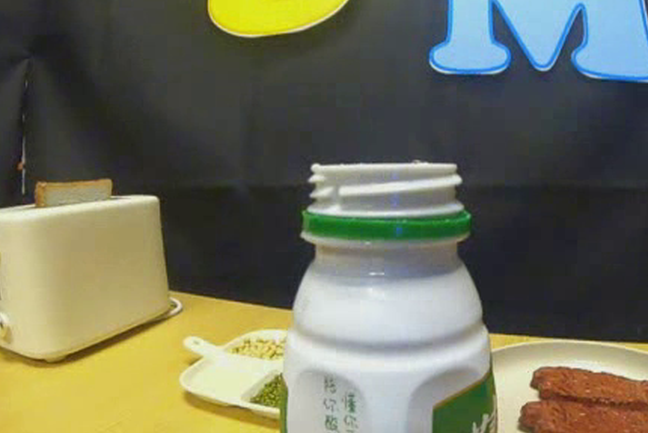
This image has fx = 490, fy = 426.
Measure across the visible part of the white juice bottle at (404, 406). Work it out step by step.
Physical span ≈ 4.6 cm
Opposite edges: (284, 410), (494, 404)
Apparent span = sqrt((494 - 284)^2 + (410 - 404)^2) = 210 px
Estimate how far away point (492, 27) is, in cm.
61.9
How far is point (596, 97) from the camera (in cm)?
60.7
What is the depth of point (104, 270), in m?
0.49
